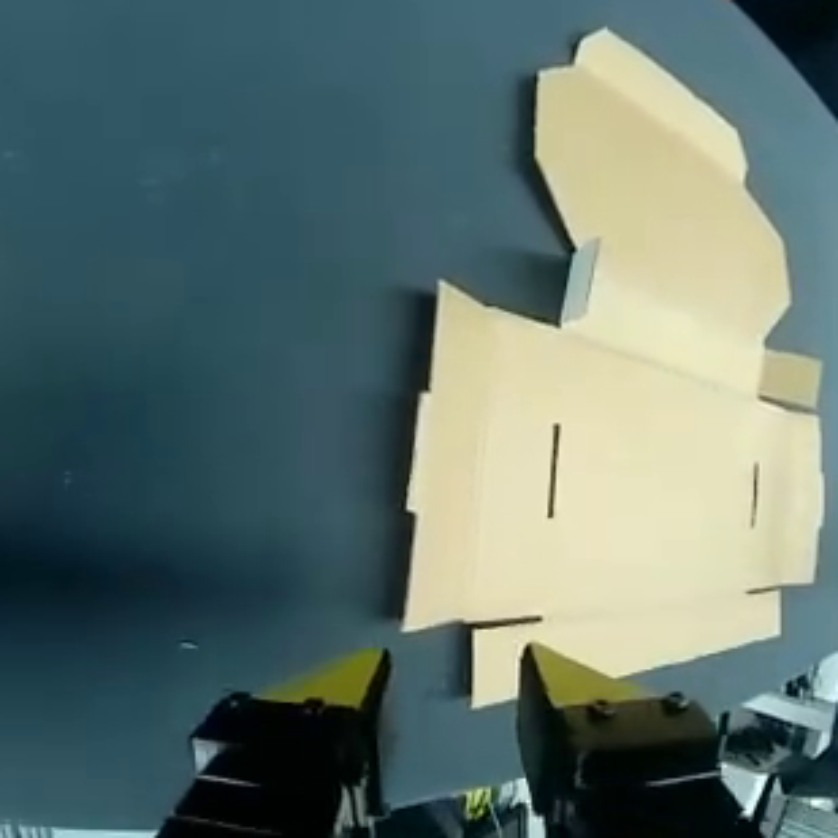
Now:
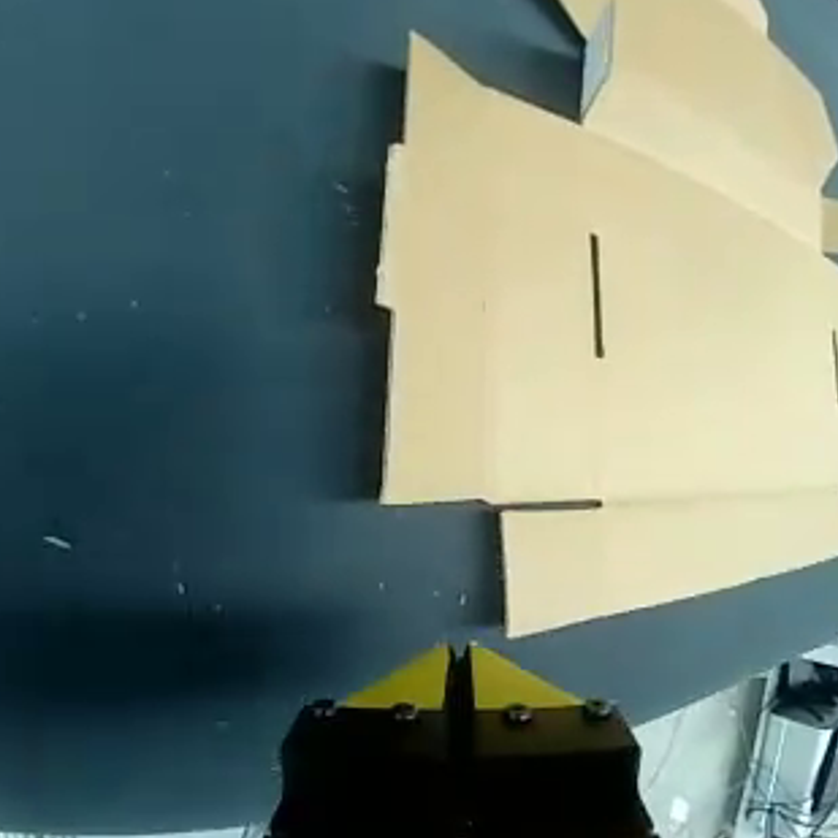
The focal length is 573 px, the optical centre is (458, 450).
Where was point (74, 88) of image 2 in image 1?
[180, 306]
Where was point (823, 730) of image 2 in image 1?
[759, 775]
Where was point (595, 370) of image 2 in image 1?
[547, 527]
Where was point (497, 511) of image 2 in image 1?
[470, 627]
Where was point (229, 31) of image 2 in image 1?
[299, 259]
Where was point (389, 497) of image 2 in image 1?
[406, 628]
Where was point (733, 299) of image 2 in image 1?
[665, 456]
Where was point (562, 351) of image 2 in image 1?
[524, 516]
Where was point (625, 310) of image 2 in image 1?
[574, 480]
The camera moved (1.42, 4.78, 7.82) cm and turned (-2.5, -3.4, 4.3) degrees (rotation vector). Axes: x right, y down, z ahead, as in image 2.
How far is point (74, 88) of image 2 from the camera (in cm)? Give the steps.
Same point in image 1: (180, 306)
Lens distortion: too large to triangulate
Estimated depth ≈ 10.6 cm
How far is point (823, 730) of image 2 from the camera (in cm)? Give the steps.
Same point in image 1: (759, 775)
Lens distortion: too large to triangulate
Estimated depth ≈ 119.3 cm
